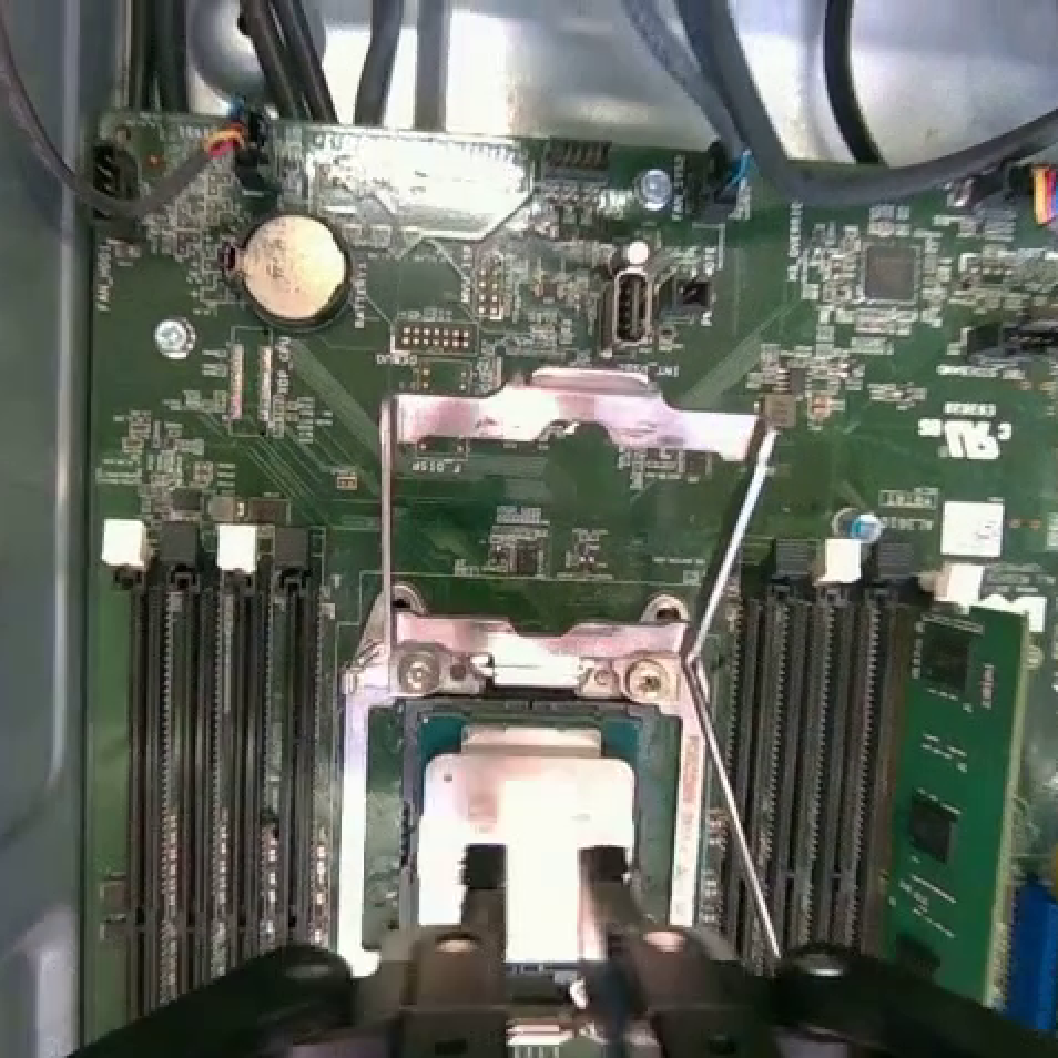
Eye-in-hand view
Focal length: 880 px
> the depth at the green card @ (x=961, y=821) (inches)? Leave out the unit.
6.5
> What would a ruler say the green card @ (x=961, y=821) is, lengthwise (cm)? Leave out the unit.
6.8
